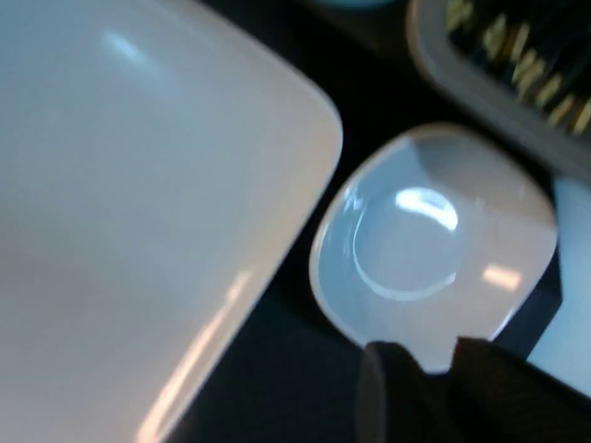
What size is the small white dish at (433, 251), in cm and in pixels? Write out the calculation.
True span ~ 12.1 cm
Opposite edges: (355, 342), (503, 155)
Span in pixels = sqrt((503 - 355)**2 + (342 - 155)**2) = 238 px
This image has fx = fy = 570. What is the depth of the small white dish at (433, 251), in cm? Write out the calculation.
Distance = focal length * true span / span in pixels = 570 * 12.1 / 238 = 29.0 cm
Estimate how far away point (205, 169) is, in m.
0.276
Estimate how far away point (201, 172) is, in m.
0.276
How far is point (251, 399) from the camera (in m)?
0.303
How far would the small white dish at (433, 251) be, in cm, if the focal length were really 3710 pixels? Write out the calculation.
Distance = focal length * true span / span in pixels = 3710 * 12.1 / 238 = 188.6 cm
